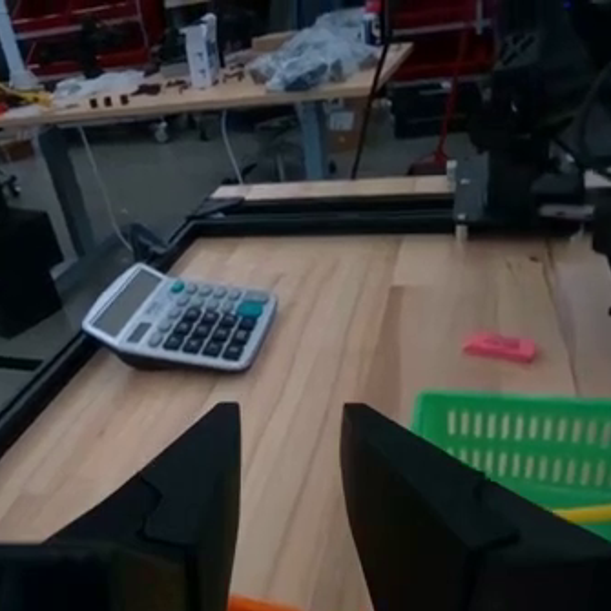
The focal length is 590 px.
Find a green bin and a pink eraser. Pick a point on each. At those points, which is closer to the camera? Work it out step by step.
Green bin: pixel (580, 453), depth ≈ 30.9 cm
Pink eraser: pixel (487, 345), depth ≈ 44.1 cm
Compare the depths: 30.9 < 44.1
Closer to the camera: green bin
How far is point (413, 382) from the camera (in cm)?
42.5
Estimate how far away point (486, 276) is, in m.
0.536
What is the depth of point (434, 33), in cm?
331.3
